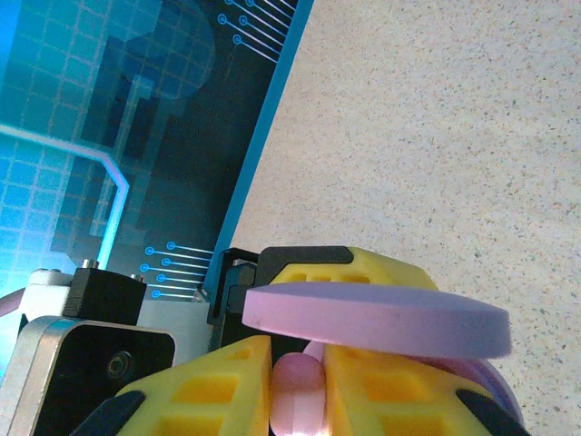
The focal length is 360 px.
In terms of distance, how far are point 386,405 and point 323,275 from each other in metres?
0.060

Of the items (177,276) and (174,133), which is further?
(177,276)

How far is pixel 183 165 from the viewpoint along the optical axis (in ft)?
2.298

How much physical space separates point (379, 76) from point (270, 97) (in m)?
0.293

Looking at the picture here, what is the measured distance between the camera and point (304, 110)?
2.021ft

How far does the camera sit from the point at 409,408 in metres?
0.058

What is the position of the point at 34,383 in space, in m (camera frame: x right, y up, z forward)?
(-0.066, -0.041, 0.089)

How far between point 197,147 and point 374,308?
2.278 ft

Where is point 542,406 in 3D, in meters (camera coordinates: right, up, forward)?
(0.202, -0.149, 0.284)

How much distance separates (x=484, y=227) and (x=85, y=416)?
354 mm

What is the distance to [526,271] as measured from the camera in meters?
0.312

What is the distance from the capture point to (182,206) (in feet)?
2.369

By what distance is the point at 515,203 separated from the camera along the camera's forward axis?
0.329 m

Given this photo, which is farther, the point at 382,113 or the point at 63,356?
the point at 382,113

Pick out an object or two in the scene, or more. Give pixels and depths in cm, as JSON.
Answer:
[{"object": "purple earbud", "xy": [299, 410], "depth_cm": 8.2}, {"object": "lid", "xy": [377, 318], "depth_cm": 6.0}]

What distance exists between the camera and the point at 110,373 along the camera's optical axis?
0.333 feet

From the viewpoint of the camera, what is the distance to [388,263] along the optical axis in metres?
0.111

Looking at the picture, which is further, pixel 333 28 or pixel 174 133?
pixel 174 133
